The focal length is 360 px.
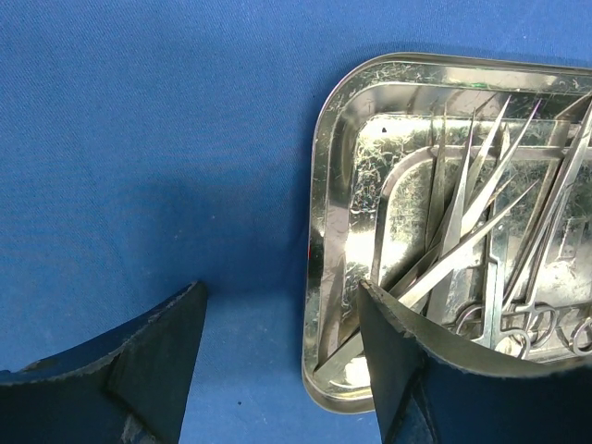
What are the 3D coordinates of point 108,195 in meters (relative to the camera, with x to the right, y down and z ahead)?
(-0.069, -0.011, 0.128)

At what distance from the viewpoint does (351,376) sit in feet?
0.593

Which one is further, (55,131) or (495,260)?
(495,260)

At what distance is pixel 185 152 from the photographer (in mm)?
130

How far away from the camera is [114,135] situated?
12.3cm

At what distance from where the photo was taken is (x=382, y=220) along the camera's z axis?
15.8 cm

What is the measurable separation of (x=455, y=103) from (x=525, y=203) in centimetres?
6.8

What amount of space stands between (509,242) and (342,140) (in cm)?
10.7

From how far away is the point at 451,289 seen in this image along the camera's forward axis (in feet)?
0.597

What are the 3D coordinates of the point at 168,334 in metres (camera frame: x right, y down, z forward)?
(-0.038, 0.031, 0.103)

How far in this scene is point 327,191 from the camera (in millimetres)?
146

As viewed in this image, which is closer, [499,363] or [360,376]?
[499,363]

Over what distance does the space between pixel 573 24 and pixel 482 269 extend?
0.379ft

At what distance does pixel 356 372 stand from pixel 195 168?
125mm

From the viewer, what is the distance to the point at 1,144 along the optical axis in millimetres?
116

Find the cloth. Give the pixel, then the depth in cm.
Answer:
(140, 139), 12.5 cm

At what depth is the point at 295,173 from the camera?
14.3 cm

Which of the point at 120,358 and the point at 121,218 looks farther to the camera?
the point at 121,218
